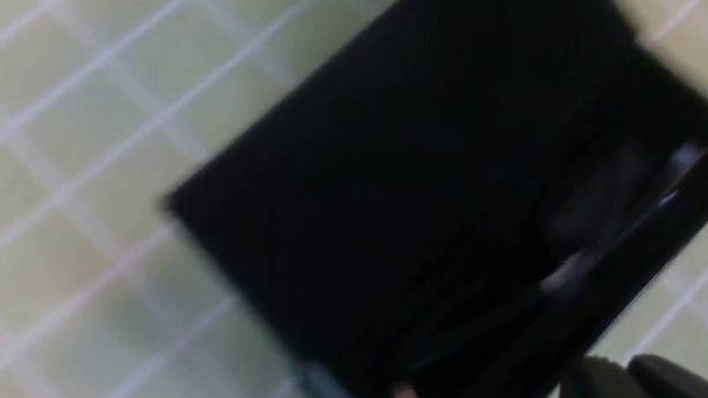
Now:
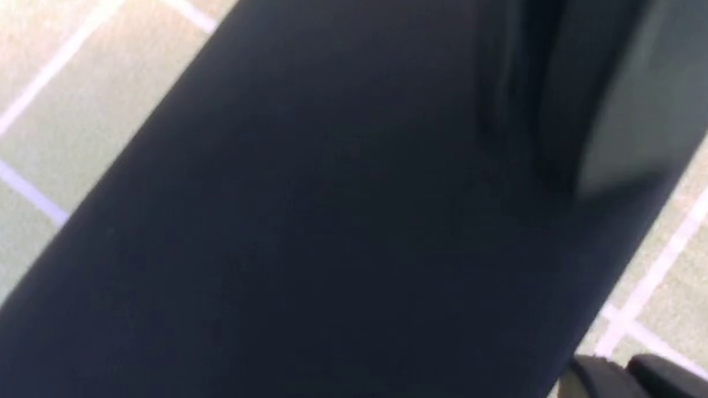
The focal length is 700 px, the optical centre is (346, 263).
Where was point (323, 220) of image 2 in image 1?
[440, 310]
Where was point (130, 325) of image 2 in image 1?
[355, 343]
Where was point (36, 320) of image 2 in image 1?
[317, 335]
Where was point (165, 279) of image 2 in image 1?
[371, 326]
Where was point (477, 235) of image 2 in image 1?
[505, 326]
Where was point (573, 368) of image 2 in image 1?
on the gripper
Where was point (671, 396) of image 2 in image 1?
on the gripper
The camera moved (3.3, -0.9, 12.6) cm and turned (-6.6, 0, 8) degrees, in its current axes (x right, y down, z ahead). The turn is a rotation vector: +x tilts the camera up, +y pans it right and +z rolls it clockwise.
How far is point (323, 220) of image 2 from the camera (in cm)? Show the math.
Match in image 1: (440, 310)
Lens distortion: small
With the camera's turn undone = (440, 310) rotated by (6.6, 0, -8) degrees = (440, 216)
Shift in x = 440 - 323 = 117 px
Pixels from centre = 440 - 346 = 94 px
Depth = (focal length * move right - pixels from centre * move ahead) / shift = (700 * 3.3 - 94 * 12.6) / 117 = (2310 - 1184.4) / 117 = 1125.6 / 117 = 9.6 cm
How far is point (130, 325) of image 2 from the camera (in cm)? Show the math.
Match in image 1: (355, 343)
Lens distortion: small
With the camera's turn undone = (355, 343) rotated by (6.6, 0, -8) degrees = (360, 260)
Shift in x = 360 - 130 = 230 px
Pixels from centre = 360 - 346 = 14 px
Depth = (focal length * move right - pixels from centre * move ahead) / shift = (700 * 3.3 - 14 * 12.6) / 230 = (2310 - 176.4) / 230 = 2133.6 / 230 = 9.3 cm
